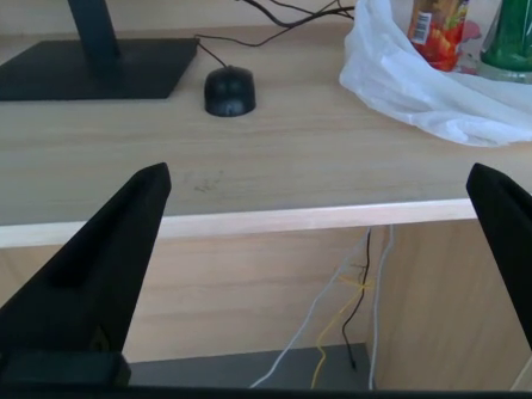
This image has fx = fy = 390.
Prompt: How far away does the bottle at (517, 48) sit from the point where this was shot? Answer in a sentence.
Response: I'd say 406 millimetres.

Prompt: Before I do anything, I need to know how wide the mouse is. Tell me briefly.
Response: About 48 millimetres across.

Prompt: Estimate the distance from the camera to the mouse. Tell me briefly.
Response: 369 millimetres from the camera.

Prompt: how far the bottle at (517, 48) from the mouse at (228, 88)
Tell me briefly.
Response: Straight line: 307 millimetres.

